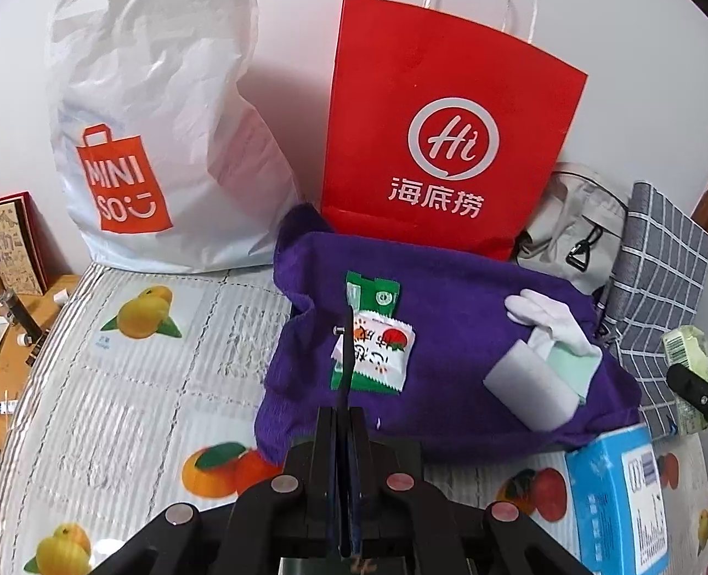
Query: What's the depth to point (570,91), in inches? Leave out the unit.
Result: 9.0
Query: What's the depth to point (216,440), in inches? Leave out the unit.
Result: 8.6
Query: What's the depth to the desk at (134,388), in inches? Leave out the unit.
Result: 9.0
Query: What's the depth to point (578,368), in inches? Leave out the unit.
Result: 11.6
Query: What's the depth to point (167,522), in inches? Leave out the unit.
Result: 2.0
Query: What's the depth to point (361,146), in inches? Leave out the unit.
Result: 11.6
